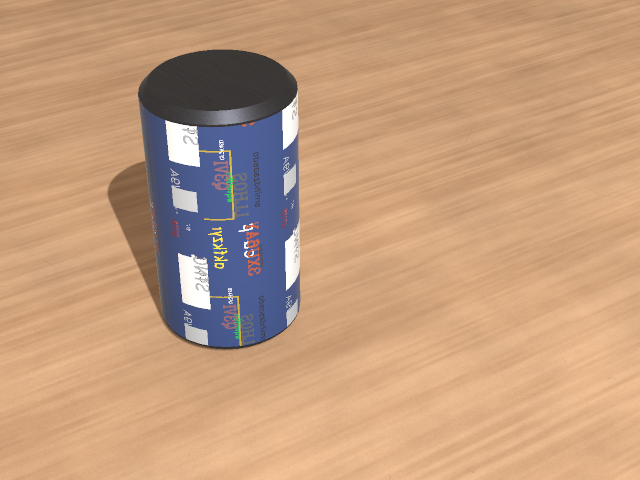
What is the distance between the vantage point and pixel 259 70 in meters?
0.431

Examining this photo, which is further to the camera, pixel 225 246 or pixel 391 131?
pixel 391 131

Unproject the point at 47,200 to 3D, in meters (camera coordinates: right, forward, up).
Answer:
(-0.152, 0.574, 0.022)

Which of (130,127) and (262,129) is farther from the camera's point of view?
(130,127)

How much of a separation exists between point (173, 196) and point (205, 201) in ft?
0.048

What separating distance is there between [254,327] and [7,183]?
0.689ft

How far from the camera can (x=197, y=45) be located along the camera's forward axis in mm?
748

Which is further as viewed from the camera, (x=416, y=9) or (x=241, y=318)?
(x=416, y=9)

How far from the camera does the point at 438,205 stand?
0.571m

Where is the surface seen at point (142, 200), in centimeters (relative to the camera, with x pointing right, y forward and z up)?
(-9.9, 57.5, 2.2)

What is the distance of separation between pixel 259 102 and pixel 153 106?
0.042 meters

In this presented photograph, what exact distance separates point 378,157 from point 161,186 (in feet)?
0.703

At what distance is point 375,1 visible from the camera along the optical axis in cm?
81.9

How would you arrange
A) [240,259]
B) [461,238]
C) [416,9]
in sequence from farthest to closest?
[416,9], [461,238], [240,259]

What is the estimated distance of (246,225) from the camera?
0.429 metres

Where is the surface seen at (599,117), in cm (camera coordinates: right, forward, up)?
(17.9, 65.7, 7.8)

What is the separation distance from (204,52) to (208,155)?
62 mm

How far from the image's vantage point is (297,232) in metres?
0.460

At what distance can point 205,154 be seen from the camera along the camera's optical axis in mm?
407

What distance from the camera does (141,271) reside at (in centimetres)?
52.0

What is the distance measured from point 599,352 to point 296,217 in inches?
5.97

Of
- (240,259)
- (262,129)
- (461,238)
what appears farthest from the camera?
(461,238)

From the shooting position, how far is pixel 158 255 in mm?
458
